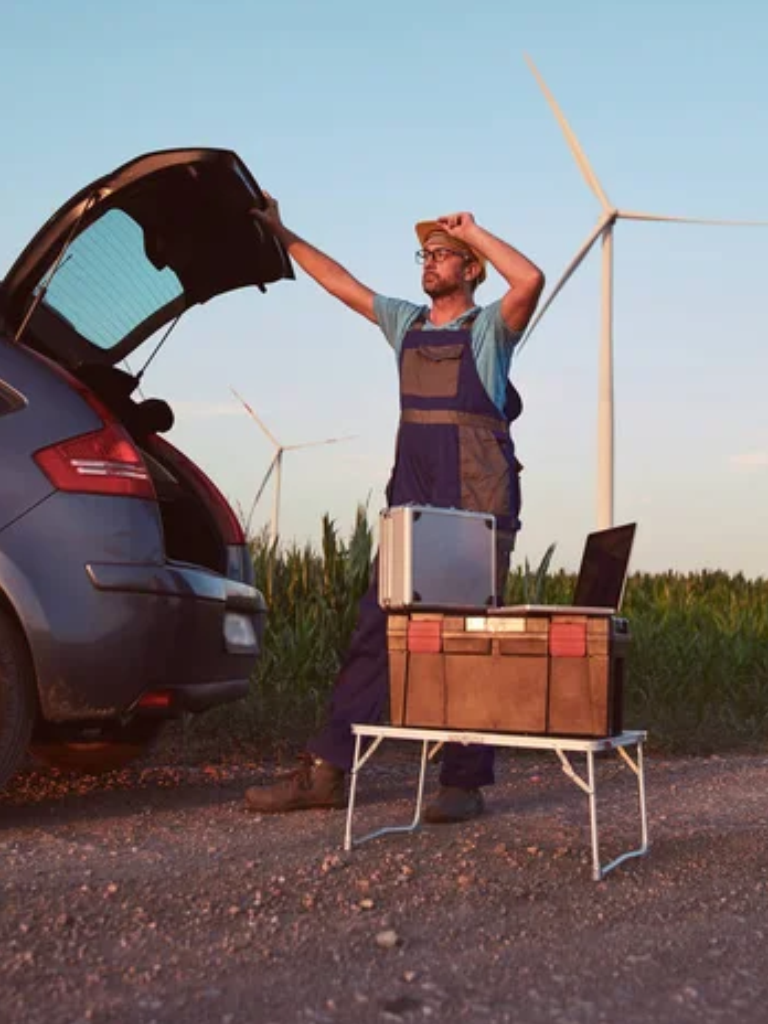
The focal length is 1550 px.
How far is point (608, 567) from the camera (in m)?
4.871
